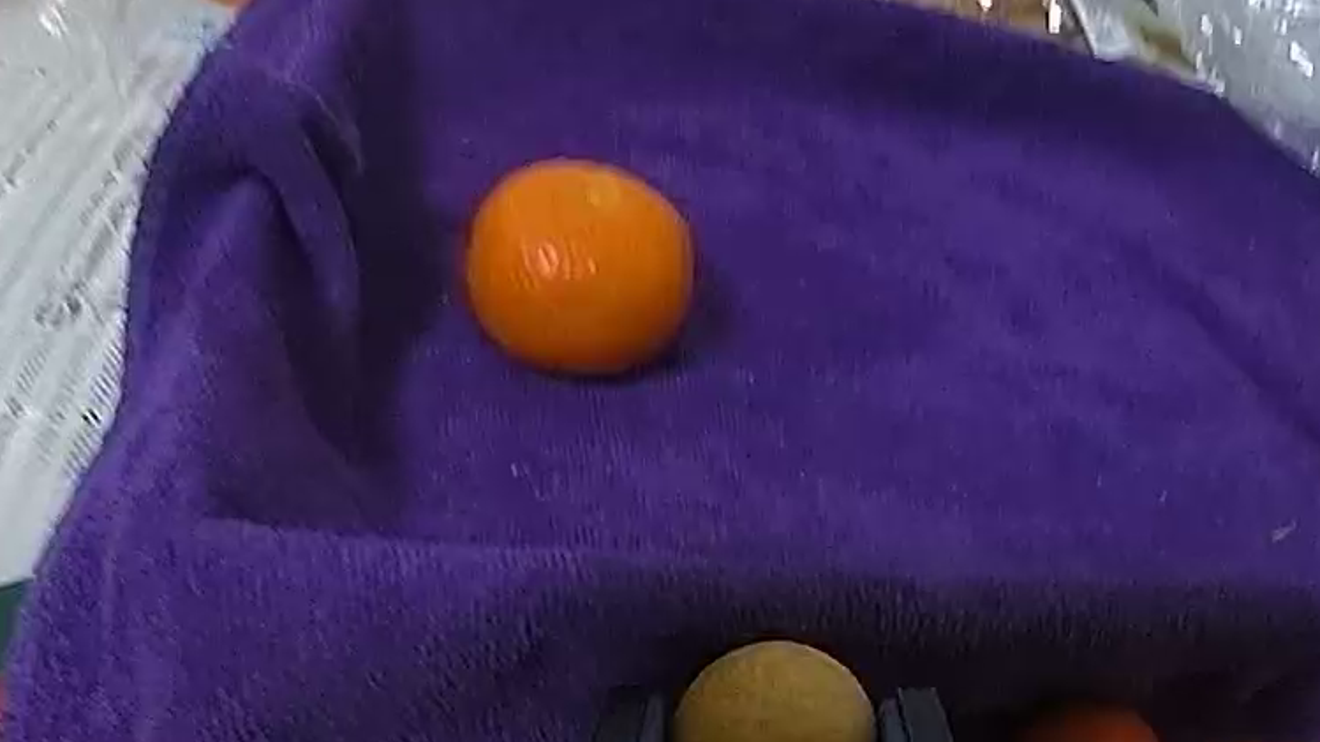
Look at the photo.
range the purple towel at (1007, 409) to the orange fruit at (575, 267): 95mm
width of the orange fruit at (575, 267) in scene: 39mm
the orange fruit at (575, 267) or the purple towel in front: The orange fruit
